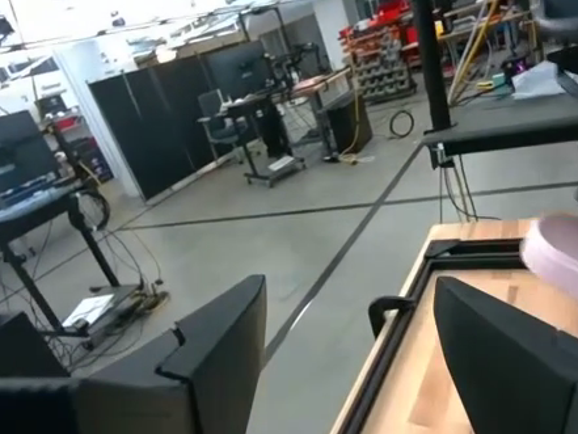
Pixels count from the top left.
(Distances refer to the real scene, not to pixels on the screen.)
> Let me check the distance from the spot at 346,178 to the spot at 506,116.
About 309.3 centimeters apart.
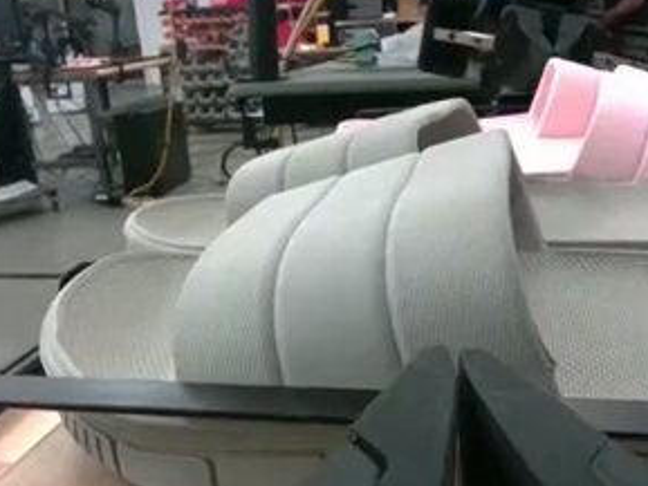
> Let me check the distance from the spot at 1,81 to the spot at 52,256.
About 146.8 centimeters apart.
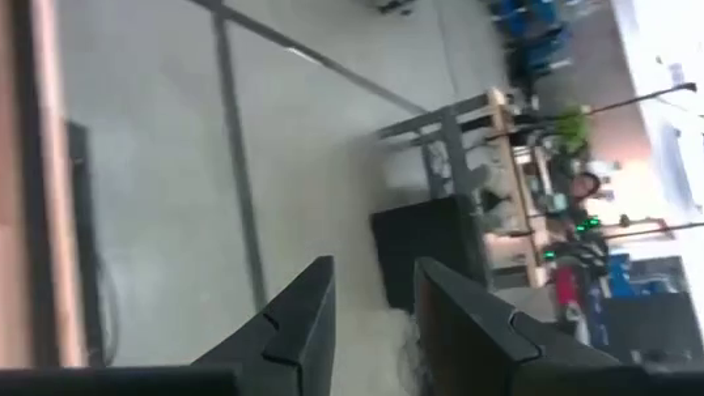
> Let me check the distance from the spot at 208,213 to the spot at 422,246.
About 129.0 centimeters apart.
